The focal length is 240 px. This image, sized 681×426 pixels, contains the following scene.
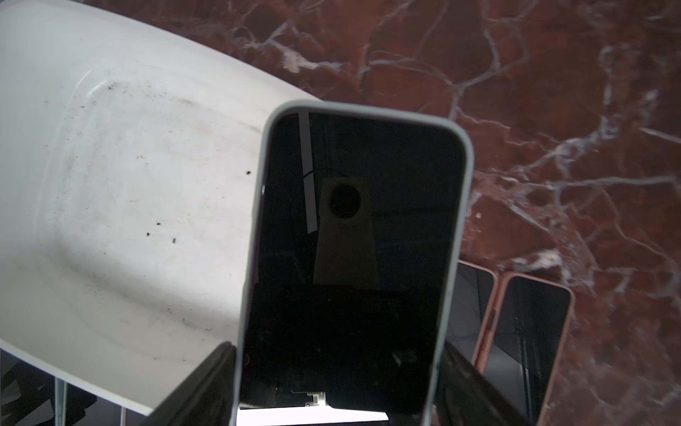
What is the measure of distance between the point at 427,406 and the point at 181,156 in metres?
0.305

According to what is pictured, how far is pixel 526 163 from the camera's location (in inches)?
10.12

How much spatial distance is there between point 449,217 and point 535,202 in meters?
0.243

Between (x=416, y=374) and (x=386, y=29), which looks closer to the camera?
(x=416, y=374)

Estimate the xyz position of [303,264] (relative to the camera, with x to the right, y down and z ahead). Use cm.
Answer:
(-1.1, 1.8, 9.4)

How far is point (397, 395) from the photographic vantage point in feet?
0.317

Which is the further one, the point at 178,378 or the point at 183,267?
the point at 183,267

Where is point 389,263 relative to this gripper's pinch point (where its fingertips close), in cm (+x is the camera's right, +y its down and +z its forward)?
(2.1, -3.3, -0.2)

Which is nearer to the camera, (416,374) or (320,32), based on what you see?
(416,374)

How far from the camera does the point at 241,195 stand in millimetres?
271

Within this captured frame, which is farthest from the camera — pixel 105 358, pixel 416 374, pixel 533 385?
pixel 533 385

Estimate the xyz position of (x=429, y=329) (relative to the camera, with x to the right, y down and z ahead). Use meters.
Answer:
(0.038, 0.042, 0.094)

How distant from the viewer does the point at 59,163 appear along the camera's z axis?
280mm

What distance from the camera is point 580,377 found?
0.858ft

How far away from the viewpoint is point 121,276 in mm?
282

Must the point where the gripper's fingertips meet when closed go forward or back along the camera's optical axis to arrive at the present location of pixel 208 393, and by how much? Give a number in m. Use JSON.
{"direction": "back", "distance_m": 0.025}

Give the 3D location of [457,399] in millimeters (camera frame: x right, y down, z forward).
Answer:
(40, 55, 77)

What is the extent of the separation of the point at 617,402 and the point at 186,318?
1.594 feet

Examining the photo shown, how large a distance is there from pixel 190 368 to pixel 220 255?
0.368 ft

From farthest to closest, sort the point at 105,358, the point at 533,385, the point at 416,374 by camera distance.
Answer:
the point at 533,385, the point at 105,358, the point at 416,374

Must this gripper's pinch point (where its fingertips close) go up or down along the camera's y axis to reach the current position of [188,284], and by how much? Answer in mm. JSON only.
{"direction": "down", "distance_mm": 25}

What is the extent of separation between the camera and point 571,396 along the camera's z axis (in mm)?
262

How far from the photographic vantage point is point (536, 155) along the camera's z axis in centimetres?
25.6

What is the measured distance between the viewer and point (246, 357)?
0.097m

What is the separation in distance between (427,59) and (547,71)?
0.414ft

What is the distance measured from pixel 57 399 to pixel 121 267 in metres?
0.171

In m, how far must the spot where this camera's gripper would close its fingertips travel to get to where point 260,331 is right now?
0.030
